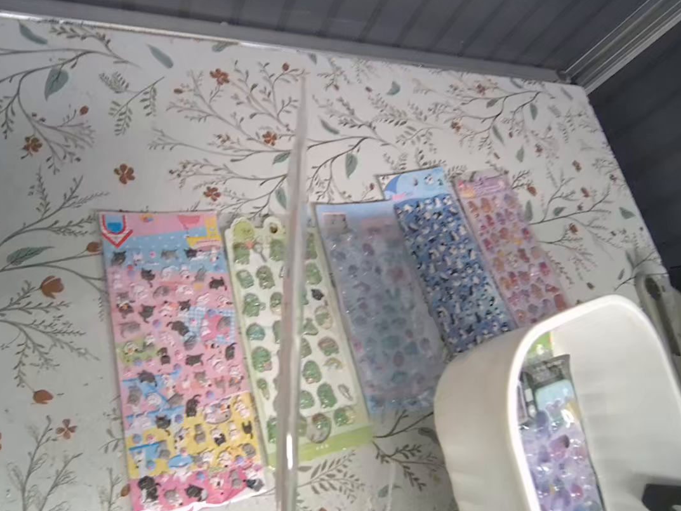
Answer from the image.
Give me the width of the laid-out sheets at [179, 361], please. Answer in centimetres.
approximately 9.5 centimetres
